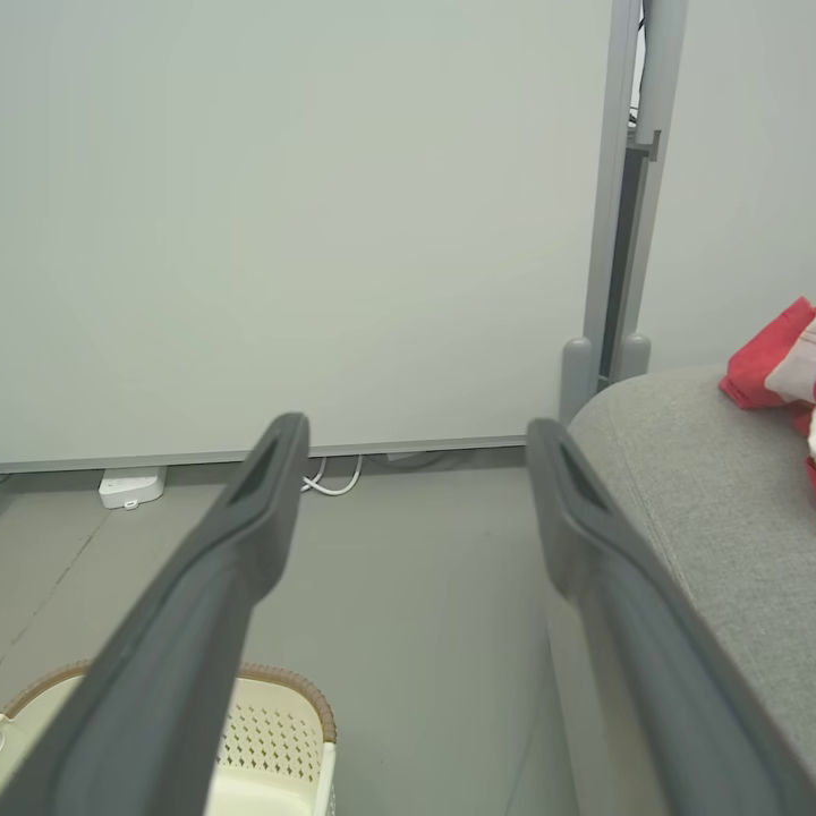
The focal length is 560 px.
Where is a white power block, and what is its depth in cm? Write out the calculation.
Location: (132, 485)
Edges: (99, 488), (162, 488)
Apparent span = 162 − 99 = 63 px
True span ≈ 10.1 cm
Depth = focal length × true span ÷ apparent span = 560 × 10.1 ÷ 63 = 89.8 cm
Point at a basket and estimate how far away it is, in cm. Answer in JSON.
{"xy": [272, 780], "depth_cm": 51.6}
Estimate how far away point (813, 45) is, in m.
0.577
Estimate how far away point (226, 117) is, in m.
0.627
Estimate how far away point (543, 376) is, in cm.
81.0
